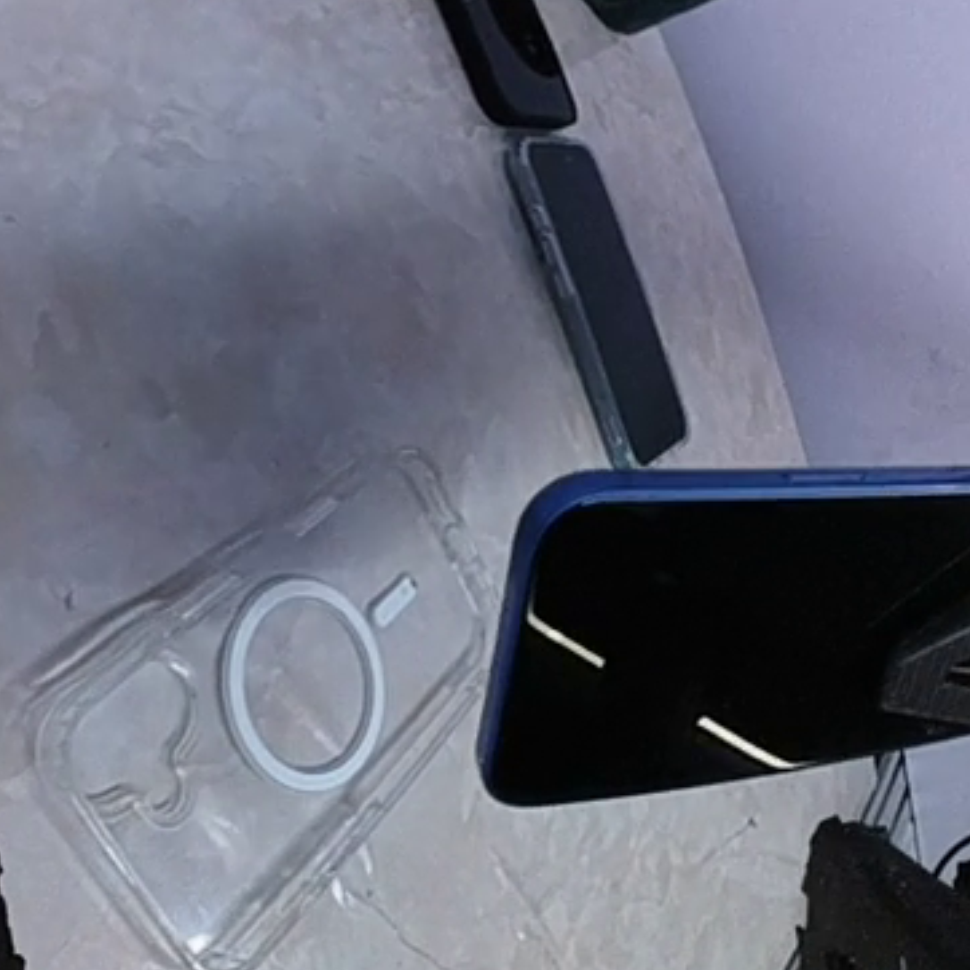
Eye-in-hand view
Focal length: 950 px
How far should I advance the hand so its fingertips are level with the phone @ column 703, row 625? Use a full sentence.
The remaining forward travel before the fingers are even with the phone @ column 703, row 625 is 6.3 cm.
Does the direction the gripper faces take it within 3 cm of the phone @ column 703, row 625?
Nope.
